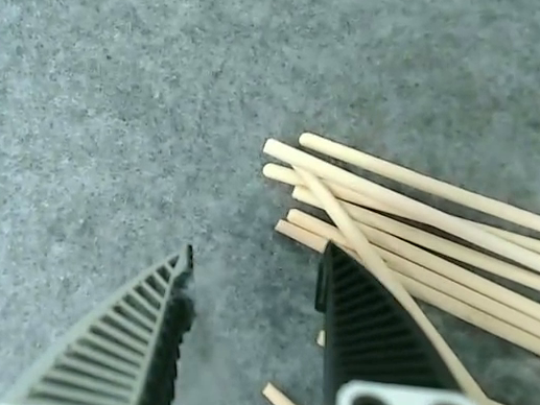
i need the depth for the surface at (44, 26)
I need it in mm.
159 mm.
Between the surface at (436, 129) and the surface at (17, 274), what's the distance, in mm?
151 mm.
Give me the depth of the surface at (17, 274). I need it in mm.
157 mm.
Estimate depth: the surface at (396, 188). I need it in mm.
163 mm.
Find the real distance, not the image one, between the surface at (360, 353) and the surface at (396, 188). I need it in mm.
81 mm.
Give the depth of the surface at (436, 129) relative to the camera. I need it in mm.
168 mm.
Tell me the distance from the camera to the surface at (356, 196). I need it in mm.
157 mm.
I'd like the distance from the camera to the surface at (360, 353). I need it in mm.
94 mm.
